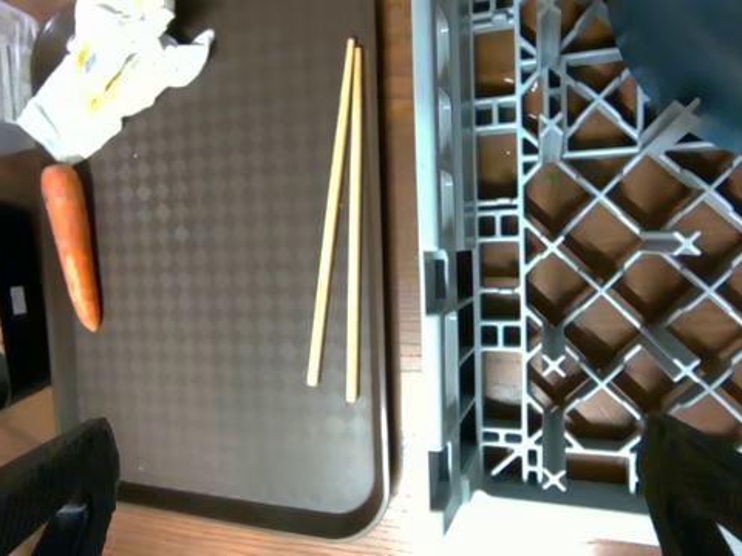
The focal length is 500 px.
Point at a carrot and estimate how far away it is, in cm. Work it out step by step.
Location: (70, 264)
Edge pixels: (57, 164), (91, 330)
Size in pixels = √((91 − 57)² + (330 − 164)²) = 169 px
Real size ≈ 13.7 cm
Distance from the camera = focal length × real size / size in pixels = 500 × 13.7 / 169 = 40.5 cm
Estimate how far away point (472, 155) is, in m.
0.298
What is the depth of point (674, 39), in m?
0.203
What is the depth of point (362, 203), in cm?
34.0
